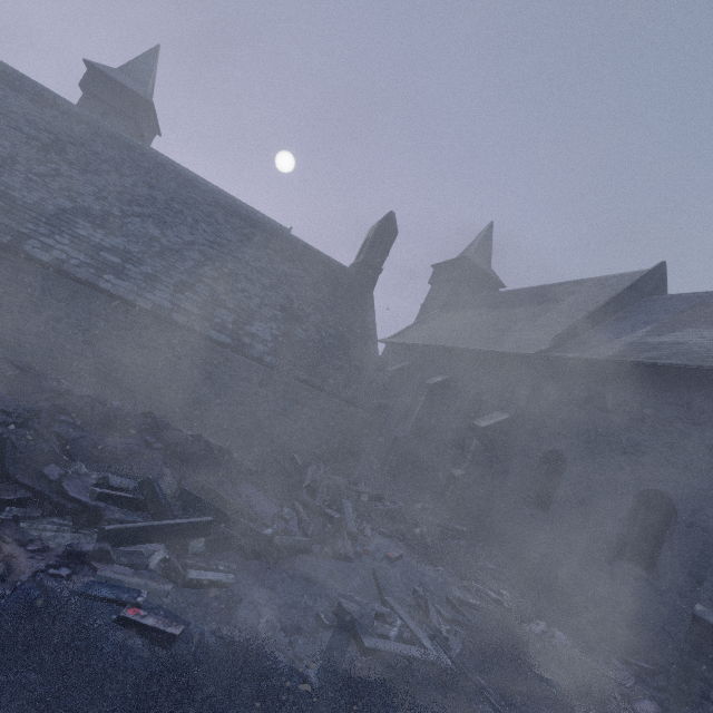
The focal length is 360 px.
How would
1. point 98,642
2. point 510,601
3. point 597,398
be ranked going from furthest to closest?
point 597,398 > point 510,601 > point 98,642

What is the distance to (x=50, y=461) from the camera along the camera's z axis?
497 cm

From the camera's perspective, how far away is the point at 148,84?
84.6 feet

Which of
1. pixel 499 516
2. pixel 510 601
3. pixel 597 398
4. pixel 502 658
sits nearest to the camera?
pixel 502 658

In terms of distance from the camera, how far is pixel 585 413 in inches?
439

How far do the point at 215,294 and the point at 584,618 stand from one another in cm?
1418

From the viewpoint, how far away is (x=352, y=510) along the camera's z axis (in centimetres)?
926

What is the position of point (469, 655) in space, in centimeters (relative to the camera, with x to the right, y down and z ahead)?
(179, 474, 564)

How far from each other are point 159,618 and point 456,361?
1557 centimetres

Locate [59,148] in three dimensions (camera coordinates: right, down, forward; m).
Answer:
(-10.63, -7.44, 12.77)

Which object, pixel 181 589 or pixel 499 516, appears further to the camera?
pixel 499 516

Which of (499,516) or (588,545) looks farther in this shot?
(499,516)

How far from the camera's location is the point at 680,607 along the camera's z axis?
7.57 m

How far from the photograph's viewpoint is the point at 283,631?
454 cm

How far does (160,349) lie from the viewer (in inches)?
428

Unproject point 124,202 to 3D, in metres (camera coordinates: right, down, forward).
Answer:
(-8.32, -5.53, 12.77)

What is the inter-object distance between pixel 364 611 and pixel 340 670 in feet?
5.68

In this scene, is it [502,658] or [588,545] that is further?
[588,545]

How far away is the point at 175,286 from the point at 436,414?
12.0 meters

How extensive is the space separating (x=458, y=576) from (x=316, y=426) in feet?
20.7

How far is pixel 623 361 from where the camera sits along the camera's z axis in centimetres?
1024

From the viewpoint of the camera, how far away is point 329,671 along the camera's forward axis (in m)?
4.04

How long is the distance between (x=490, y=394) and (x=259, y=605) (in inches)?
471
